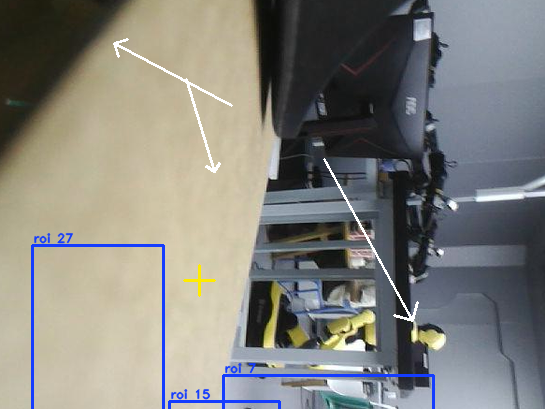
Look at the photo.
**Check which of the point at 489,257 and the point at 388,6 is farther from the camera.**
the point at 489,257

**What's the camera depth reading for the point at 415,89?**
roughly 1.76 metres

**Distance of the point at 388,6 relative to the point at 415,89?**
roughly 1.81 metres

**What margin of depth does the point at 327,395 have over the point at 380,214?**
roughly 3.11 metres

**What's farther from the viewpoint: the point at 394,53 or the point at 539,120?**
the point at 539,120

